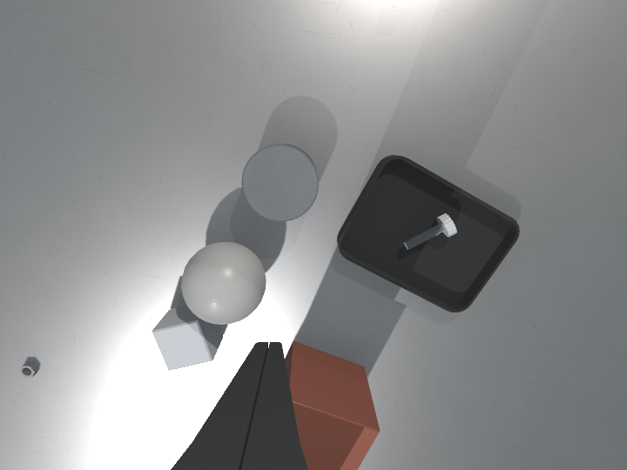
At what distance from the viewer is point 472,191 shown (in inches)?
11.85

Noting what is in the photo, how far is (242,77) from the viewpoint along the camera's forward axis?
0.901ft

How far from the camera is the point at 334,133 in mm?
287

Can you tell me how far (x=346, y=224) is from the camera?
11.58 inches

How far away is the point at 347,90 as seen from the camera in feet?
0.91

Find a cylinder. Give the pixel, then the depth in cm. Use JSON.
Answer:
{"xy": [280, 182], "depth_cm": 25.7}

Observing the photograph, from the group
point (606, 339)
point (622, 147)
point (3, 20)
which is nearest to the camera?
point (3, 20)

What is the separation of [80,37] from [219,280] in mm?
215

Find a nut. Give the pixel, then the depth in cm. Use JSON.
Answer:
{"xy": [30, 372], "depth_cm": 34.1}

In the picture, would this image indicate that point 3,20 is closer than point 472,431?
Yes

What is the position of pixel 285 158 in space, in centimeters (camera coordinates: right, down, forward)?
(-2.1, -5.5, 25.3)

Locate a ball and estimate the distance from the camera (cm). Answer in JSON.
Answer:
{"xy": [223, 283], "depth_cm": 25.2}

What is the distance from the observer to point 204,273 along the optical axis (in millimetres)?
254

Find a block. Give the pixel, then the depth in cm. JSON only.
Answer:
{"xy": [186, 339], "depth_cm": 29.0}

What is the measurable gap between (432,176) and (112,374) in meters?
0.36

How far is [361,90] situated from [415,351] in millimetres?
247

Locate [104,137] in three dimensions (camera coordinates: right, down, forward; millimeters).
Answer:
(-171, -80, 285)

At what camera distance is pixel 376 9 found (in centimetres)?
26.3

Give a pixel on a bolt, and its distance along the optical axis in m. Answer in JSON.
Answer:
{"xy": [434, 231], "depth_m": 0.293}

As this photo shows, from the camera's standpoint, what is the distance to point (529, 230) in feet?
1.02

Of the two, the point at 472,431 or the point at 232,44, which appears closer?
the point at 232,44

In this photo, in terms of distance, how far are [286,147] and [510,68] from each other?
0.19m

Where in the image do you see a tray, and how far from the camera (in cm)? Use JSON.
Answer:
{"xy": [414, 212], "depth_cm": 30.2}
